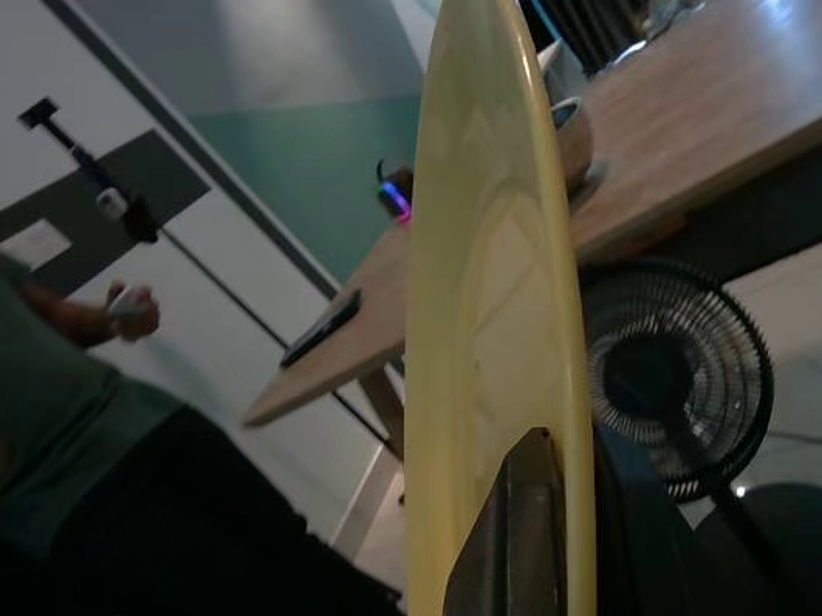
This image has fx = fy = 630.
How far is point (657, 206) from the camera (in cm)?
51.9
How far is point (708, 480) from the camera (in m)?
0.755
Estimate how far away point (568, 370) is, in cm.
7.5
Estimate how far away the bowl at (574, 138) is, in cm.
63.8
